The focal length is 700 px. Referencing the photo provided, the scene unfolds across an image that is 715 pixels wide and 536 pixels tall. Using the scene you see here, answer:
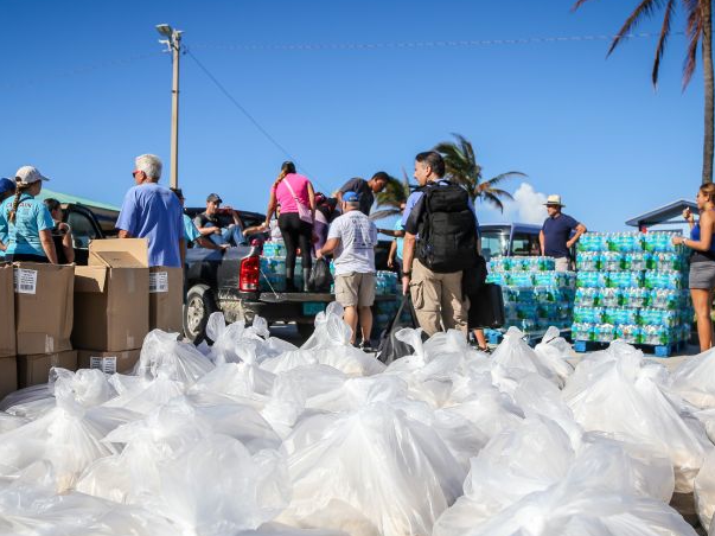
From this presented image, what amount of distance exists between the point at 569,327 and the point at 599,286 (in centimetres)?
111

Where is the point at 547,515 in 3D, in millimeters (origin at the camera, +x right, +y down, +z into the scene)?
(353, 460, 1279)

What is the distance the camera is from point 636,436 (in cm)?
259

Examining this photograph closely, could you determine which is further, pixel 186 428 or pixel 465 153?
pixel 465 153

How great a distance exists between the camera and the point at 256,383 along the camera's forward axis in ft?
11.3

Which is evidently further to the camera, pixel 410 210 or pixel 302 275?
pixel 302 275

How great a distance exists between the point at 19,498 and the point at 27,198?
3.98 metres

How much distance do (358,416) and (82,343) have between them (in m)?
2.44

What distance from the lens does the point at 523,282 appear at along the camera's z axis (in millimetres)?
8330

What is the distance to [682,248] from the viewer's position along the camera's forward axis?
760 centimetres

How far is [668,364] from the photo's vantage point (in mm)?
6594

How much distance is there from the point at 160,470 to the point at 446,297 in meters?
3.85

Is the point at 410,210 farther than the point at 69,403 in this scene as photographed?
Yes

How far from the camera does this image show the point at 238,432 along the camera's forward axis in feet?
7.99

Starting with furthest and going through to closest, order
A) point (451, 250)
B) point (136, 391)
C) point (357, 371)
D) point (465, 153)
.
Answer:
point (465, 153)
point (451, 250)
point (357, 371)
point (136, 391)

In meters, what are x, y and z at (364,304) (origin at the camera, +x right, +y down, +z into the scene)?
(0.06, 0.32, 6.12)

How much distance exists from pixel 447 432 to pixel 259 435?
2.20 ft

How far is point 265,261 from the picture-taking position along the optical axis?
282 inches

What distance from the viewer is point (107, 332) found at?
3936 millimetres

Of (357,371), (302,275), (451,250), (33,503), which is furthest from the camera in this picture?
(302,275)

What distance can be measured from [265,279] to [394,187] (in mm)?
20561

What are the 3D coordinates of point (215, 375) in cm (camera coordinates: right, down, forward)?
(-70, 53, 344)

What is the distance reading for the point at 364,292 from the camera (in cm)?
607
